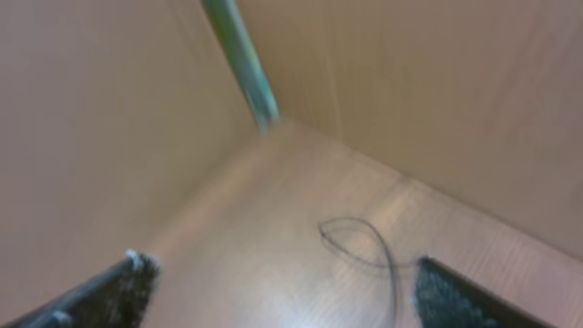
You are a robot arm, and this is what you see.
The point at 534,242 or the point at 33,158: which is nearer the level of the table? point at 534,242
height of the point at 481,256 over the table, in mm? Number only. 0
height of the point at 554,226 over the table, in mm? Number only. 63
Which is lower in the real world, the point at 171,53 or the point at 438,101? point at 438,101
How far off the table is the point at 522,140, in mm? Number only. 218
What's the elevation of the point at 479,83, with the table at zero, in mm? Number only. 287
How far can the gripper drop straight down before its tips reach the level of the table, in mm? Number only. 478
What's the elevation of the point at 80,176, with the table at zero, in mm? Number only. 254
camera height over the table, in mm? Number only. 572
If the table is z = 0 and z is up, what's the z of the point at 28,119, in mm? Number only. 373
